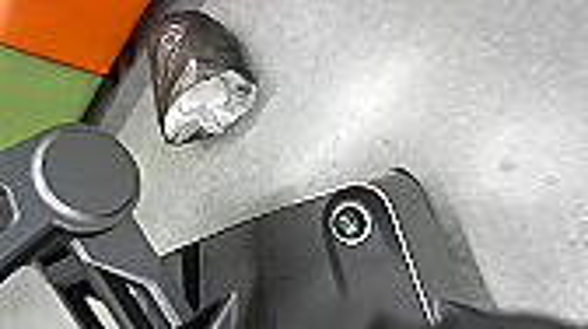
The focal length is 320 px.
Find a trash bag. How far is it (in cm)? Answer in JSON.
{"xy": [197, 54], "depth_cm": 79.3}
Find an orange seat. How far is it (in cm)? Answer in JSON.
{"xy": [71, 29], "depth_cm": 101.3}
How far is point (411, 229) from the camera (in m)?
0.400
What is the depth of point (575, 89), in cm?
51.7
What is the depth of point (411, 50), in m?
0.671
